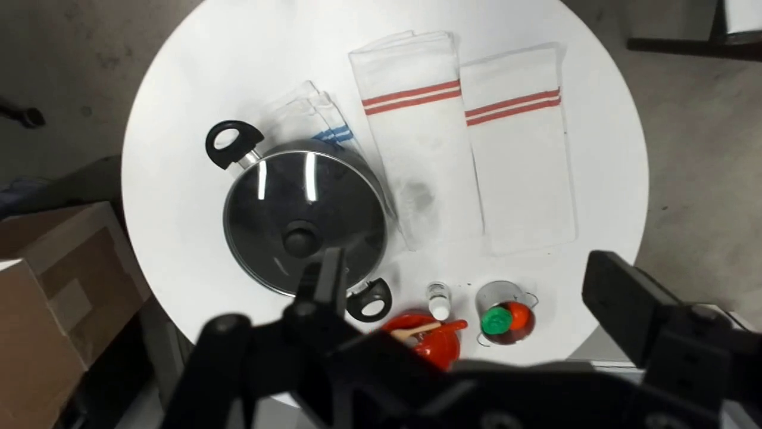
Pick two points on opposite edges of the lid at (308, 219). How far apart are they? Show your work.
Physical size ≈ 24.7 cm
Edges: (225, 233), (381, 207)
Size in the image = √((381 - 225)² + (233 - 207)²) = 158 px
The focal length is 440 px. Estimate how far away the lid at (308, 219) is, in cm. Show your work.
Depth = focal length × physical size / size in the image = 440 × 24.7 / 158 = 68.8 cm
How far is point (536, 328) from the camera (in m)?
0.82
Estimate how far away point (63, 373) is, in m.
0.83
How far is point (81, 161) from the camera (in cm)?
146.7
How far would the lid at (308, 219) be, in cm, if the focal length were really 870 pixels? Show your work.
Depth = focal length × physical size / size in the image = 870 × 24.7 / 158 = 136.0 cm
